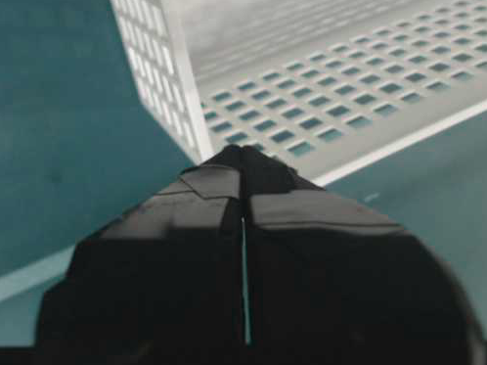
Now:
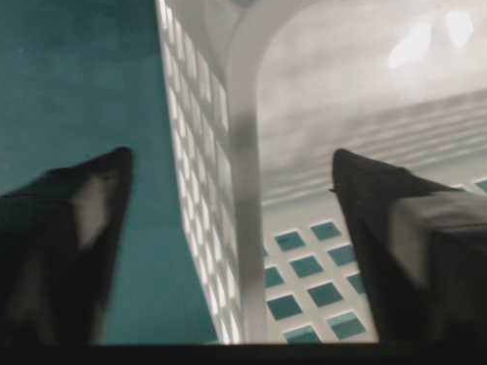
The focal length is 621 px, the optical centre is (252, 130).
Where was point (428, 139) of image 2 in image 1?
[312, 15]
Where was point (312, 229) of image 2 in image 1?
[237, 87]
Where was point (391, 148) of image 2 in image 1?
[285, 25]
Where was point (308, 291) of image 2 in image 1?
[239, 117]
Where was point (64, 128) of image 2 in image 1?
[39, 29]
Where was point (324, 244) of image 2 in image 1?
[246, 92]
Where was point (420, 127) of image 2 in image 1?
[304, 6]
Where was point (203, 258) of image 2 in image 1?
[157, 92]
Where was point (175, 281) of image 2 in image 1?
[142, 149]
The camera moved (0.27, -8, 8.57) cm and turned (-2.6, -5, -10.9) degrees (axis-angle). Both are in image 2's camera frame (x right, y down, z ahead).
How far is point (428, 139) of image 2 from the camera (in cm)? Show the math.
Match in image 1: (312, 15)
Lens distortion: small
Corrected for the turn = (312, 15) rotated by (2.6, 5, 10.9) degrees = (392, 3)
Disparity in y = 3 − 139 = -136 px
Pixels from centre = 3 − 130 = -127 px
Depth = (focal length × move down − pixels from centre × move ahead) ÷ disparity = (621 × (-8) − (-127) × 8.57) ÷ (-136) = (-4968 − (-1088.39)) ÷ (-136) = -3879.61 ÷ (-136) = 28.5 cm
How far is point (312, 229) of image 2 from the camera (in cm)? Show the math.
Match in image 1: (237, 87)
Lens distortion: small
Corrected for the turn = (237, 87) rotated by (2.6, 5, 10.9) degrees = (302, 62)
Disparity in y = 62 − 229 = -167 px
Pixels from centre = 62 − 130 = -68 px
Depth = (focal length × move down − pixels from centre × move ahead) ÷ disparity = (621 × (-8) − (-68) × 8.57) ÷ (-167) = (-4968 − (-582.76)) ÷ (-167) = -4385.24 ÷ (-167) = 26.3 cm
